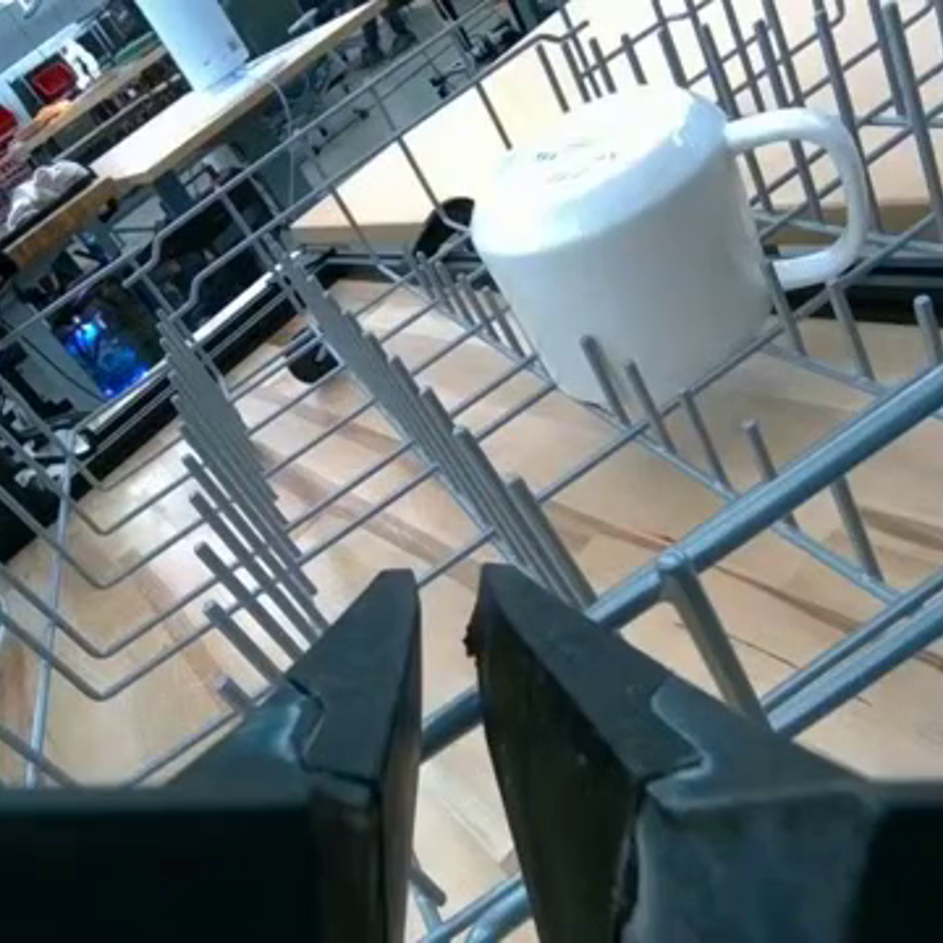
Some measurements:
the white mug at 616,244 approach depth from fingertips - 21 centimeters
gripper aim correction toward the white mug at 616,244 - 7 centimeters right and 3 centimeters up
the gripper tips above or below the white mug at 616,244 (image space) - below
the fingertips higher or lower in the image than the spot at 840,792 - higher
